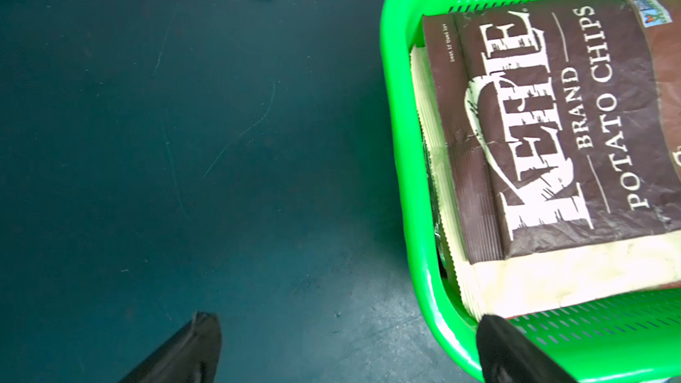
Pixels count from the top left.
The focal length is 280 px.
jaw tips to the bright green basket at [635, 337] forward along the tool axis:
4.1 cm.
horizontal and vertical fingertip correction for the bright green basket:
16.8 cm to the right and 6.4 cm down.
